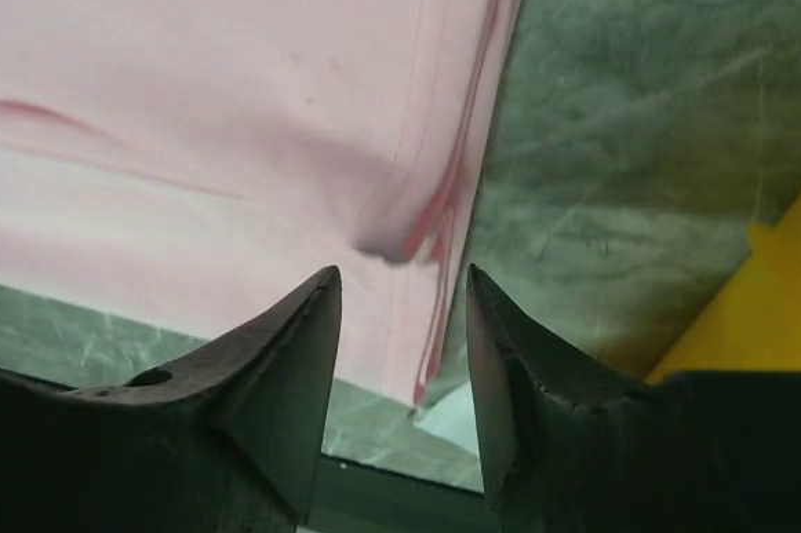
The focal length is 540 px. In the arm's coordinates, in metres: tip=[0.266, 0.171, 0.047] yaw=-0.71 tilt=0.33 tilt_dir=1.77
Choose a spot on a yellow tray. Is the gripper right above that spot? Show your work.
Yellow tray: pixel (782, 313)
Where the gripper would land: (422, 230)
Offset right in the image ≈ 0.090 m
Offset up in the image ≈ 0.014 m, ignoring height (the point only appears below the landing spot because of the viewpoint)
Image right, in the arm's axes = (cos(yaw), sin(yaw)) = (cos(-0.71), sin(-0.71)) = (0.758, -0.652)
Image up, in the arm's axes = (-sin(yaw), cos(yaw)) = (0.652, 0.758)
Move = offset right × image right + offset up × image up = 0.090 × (0.758, -0.652) + 0.014 × (0.652, 0.758) = (0.077, -0.048) m
Goal = tip + move = (0.266, 0.171) + (0.077, -0.048) = (0.343, 0.123) m
Distance to move = √(0.077² + (-0.048)²) = 0.091 m
Lined up (within 0.02 m)? 0.091 ≥ 0.02, so no
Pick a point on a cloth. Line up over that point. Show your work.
Cloth: pixel (233, 84)
Where the gripper would land: (422, 230)
Offset right in the image ≈ -0.066 m
Offset up in the image ≈ 0.033 m
Image right, in the arm's axes = (cos(yaw), sin(yaw)) = (cos(-0.71), sin(-0.71)) = (0.758, -0.652)
Image up, in the arm's axes = (-sin(yaw), cos(yaw)) = (0.652, 0.758)
Move = offset right × image right + offset up × image up = -0.066 × (0.758, -0.652) + 0.033 × (0.652, 0.758) = (-0.029, 0.068) m
Goal = tip + move = (0.266, 0.171) + (-0.029, 0.068) = (0.237, 0.239) m
Distance to move = √((-0.029)² + 0.068²) = 0.074 m
Lined up before moving (within 0.02 m)? 0.074 ≥ 0.02, so no
